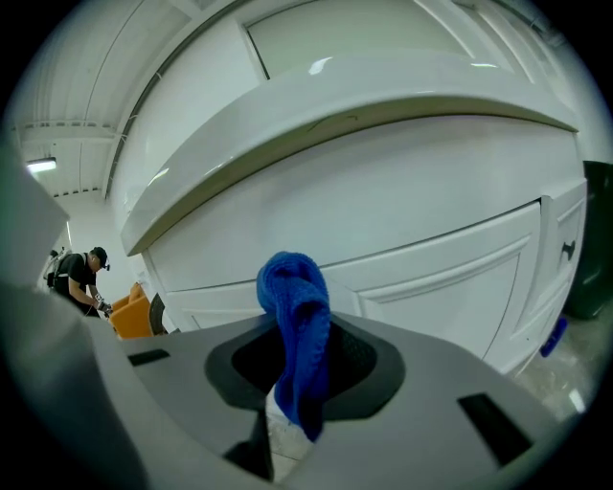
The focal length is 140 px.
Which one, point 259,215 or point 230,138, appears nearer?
point 230,138

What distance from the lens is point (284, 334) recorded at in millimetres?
73

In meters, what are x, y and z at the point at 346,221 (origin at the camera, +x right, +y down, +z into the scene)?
(0.029, -0.015, 0.107)

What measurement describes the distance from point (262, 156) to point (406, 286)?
15.8 centimetres

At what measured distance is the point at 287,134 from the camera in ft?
0.254

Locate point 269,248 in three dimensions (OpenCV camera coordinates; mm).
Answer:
(-35, 6, 127)

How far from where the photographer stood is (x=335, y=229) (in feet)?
0.363

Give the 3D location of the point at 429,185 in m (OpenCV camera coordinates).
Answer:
(0.091, -0.042, 0.086)

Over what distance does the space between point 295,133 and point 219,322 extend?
0.253m

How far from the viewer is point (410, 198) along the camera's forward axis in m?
0.092

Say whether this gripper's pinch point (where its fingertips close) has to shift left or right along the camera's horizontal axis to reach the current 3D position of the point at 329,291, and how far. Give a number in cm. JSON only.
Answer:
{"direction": "right", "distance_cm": 2.6}

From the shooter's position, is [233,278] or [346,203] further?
[233,278]

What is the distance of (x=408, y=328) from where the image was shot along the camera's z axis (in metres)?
0.123

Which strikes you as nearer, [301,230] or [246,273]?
[301,230]

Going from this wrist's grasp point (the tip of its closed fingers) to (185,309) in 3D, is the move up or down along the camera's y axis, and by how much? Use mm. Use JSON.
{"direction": "down", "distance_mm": 71}

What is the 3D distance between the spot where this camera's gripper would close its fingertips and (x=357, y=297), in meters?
0.055

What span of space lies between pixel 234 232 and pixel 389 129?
0.513ft

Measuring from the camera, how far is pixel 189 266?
16.2cm

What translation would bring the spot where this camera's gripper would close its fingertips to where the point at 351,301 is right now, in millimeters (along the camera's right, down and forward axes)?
(47, 4, 20)

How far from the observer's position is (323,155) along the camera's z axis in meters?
0.097

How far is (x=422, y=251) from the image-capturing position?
0.328 ft

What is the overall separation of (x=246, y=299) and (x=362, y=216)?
0.488 feet

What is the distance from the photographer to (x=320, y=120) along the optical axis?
7.1cm

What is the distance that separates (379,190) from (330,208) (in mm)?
38

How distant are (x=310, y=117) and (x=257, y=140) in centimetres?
3.5
